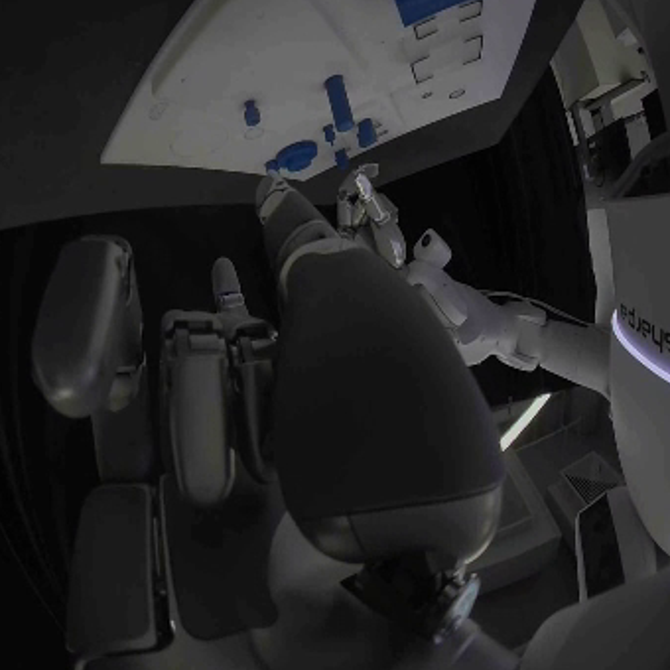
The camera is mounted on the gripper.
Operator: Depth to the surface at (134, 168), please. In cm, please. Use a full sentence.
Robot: Measured from the camera, the surface at (134, 168) is 21.7 cm away.
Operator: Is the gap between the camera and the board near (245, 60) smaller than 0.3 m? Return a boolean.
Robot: true
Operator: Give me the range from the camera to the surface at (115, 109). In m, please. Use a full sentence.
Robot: Looking through the camera, the surface at (115, 109) is about 0.128 m away.
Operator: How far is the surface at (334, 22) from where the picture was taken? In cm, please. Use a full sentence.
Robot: In this image, the depth of the surface at (334, 22) is roughly 12.9 cm.
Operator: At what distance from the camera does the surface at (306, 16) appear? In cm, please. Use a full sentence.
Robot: The depth of the surface at (306, 16) is 11.0 cm.
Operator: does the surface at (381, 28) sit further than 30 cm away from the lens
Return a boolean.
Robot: false
